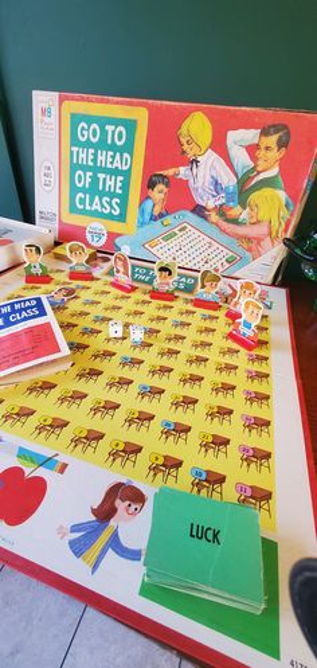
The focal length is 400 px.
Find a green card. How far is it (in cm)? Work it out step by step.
Location: (206, 549)
Edges: (153, 511), (263, 593)
Apparent span = sqrt((263 - 153)^2 + (593 - 511)^2) = 137 px
True span: about 9.8 cm
Distance = focal length * true span / apparent span = 400 * 9.8 / 137 = 28.6 cm
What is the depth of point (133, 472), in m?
0.338
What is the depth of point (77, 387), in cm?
40.6
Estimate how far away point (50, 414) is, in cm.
37.6
